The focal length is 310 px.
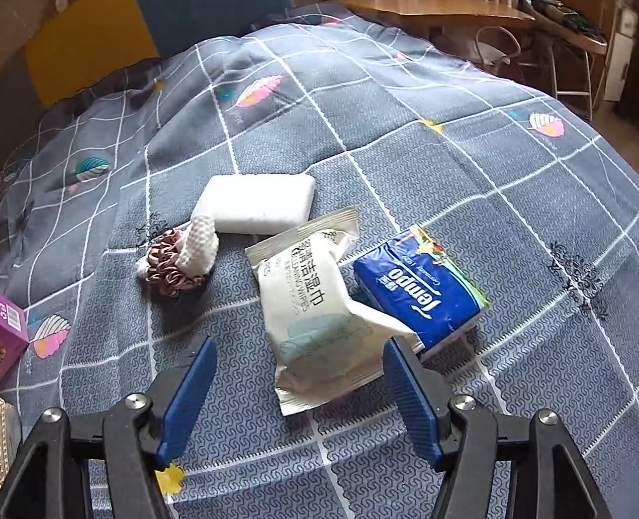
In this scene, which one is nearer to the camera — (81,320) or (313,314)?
(313,314)

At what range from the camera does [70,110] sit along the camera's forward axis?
0.552 m

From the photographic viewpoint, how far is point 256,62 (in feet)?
1.220

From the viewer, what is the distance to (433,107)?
1.017 feet

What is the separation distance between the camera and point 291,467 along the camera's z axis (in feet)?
0.482

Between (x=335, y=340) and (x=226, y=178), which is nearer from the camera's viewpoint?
(x=335, y=340)

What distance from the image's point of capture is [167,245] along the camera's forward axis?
20.3 cm

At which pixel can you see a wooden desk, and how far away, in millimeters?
[432, 7], 567 millimeters

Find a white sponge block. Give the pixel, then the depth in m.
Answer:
[257,204], 0.240 m

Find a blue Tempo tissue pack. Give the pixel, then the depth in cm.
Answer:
(422, 291), 16.9 cm

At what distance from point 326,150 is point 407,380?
24.2cm

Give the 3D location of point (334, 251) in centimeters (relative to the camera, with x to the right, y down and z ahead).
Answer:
(0.9, -0.5, 18.5)

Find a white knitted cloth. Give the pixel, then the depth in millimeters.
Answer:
[199, 244], 192 millimeters

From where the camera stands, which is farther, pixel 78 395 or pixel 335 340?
pixel 78 395

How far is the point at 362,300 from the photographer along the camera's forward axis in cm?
20.0

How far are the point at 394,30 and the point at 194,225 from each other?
69.8cm

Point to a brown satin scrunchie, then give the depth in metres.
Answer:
[171, 266], 0.197 metres

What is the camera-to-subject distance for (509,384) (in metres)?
0.151

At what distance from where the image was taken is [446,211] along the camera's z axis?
0.229m

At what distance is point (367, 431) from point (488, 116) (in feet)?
1.119

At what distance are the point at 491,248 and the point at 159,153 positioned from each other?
36.6 centimetres

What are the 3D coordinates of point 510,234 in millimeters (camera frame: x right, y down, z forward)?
(150, -19, 208)
